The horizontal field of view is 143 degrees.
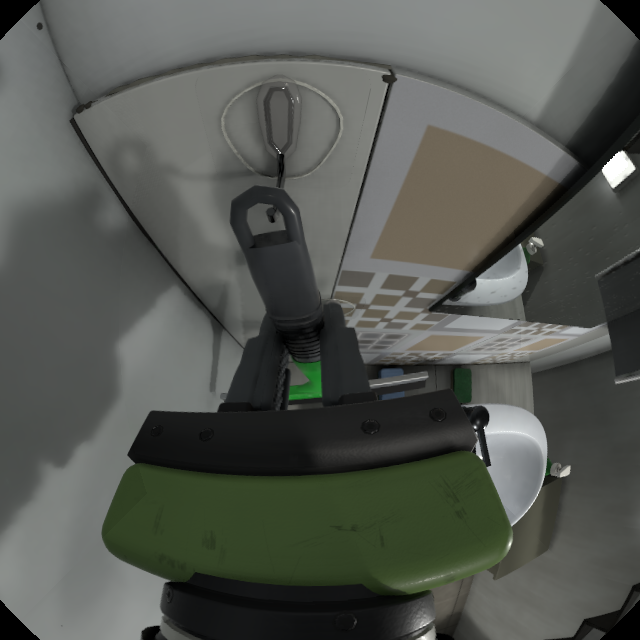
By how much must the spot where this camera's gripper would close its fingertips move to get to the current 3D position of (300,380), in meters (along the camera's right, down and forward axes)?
(-0.031, 0.118, 0.354)

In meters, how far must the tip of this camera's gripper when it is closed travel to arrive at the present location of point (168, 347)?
0.106

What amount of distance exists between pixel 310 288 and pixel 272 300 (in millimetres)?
15

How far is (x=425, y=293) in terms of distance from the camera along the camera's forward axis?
19.5 centimetres

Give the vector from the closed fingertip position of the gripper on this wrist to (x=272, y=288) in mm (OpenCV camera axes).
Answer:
(-8, -15, -67)

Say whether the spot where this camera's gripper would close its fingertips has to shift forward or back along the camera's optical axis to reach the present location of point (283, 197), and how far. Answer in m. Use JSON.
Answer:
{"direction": "back", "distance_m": 0.095}

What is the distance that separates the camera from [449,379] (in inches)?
20.79

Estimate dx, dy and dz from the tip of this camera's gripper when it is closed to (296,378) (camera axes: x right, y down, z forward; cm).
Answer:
(-3.9, 11.4, 35.4)

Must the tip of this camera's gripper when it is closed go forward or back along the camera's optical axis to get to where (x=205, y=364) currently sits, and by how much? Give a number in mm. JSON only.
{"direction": "forward", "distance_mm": 92}

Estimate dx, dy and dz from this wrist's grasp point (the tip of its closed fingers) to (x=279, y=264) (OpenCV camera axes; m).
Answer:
(-0.004, -0.021, -0.076)

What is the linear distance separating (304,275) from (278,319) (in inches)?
1.09

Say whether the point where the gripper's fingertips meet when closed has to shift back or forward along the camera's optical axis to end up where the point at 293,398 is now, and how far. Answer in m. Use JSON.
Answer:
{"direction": "forward", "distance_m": 0.099}

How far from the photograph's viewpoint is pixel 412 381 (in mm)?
250

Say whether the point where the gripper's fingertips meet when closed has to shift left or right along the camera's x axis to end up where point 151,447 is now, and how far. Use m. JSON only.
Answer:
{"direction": "left", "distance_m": 0.039}

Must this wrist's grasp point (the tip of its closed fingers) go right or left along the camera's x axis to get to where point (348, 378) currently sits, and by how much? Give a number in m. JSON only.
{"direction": "right", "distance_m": 0.019}

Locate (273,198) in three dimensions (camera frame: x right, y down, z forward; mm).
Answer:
(-12, -30, 58)

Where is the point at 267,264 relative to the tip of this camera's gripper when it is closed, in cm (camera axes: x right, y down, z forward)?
(-0.8, -2.1, -7.6)

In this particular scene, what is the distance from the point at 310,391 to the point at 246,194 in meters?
0.207

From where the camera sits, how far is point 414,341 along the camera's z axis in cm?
34.0

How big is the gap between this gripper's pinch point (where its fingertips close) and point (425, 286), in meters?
0.099
